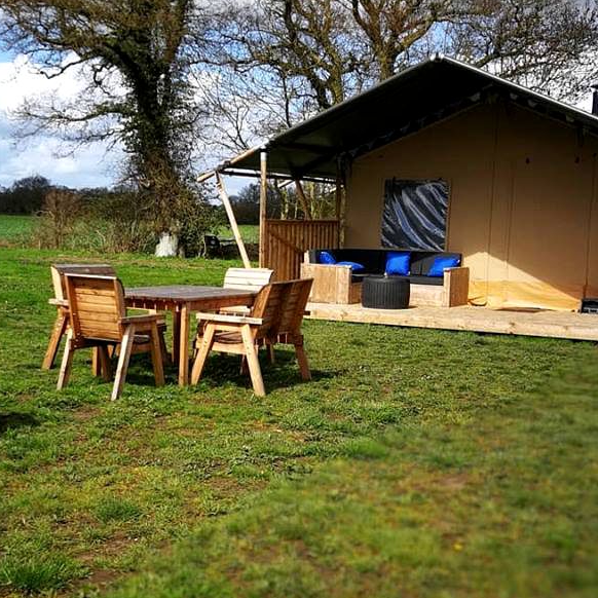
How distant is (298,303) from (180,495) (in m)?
3.79

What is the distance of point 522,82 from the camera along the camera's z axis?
2501 centimetres

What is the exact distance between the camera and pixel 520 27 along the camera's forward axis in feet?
80.9

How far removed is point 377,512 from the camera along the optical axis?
192 centimetres

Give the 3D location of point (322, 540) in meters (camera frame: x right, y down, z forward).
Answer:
(0.06, 0.59, 2.33)

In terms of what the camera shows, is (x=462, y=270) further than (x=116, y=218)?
No

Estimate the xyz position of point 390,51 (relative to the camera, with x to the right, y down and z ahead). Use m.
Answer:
(2.36, -6.38, 24.79)

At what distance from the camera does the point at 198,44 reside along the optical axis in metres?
26.4

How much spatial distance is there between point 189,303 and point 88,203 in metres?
20.8

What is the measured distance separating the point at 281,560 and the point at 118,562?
3.85 ft

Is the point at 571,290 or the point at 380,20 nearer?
the point at 571,290

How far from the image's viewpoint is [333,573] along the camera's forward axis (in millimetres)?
2415

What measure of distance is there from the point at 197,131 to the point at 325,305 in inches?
572

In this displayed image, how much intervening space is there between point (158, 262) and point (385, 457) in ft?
71.8

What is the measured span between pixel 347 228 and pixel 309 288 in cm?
842

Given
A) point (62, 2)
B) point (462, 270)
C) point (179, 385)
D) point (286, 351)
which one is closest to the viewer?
point (179, 385)

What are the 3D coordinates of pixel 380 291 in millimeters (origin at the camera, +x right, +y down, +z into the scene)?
(1150, -108, 13535)

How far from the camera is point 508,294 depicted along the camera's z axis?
15.5 m

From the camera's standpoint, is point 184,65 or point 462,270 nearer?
point 462,270

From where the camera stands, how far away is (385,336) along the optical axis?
12.0 m

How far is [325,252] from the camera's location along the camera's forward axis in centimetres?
1590

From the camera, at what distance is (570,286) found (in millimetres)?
14924

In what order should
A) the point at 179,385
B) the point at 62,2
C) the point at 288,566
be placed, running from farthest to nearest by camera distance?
the point at 62,2, the point at 179,385, the point at 288,566
